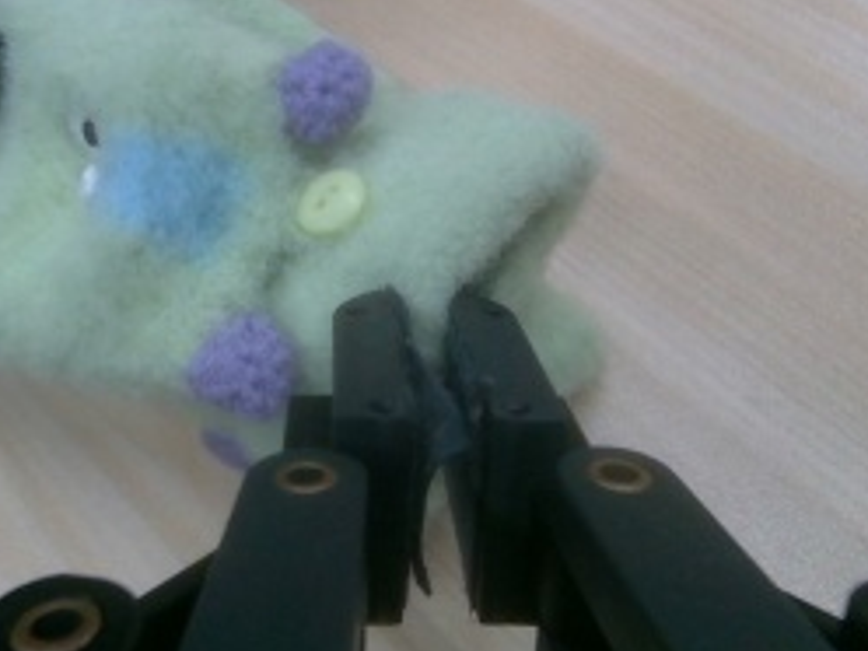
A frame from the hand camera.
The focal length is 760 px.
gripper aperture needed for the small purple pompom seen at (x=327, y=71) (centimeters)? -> The small purple pompom seen at (x=327, y=71) is approximately 1.2 cm in width.
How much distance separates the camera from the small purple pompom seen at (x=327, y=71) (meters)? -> In camera coordinates, the small purple pompom seen at (x=327, y=71) has a depth of 0.096 m.
